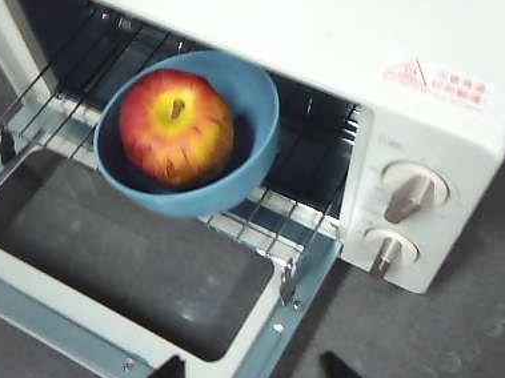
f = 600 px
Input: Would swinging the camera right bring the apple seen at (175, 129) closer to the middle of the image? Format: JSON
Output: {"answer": "no"}
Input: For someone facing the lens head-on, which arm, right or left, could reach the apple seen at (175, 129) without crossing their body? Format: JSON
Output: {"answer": "right"}
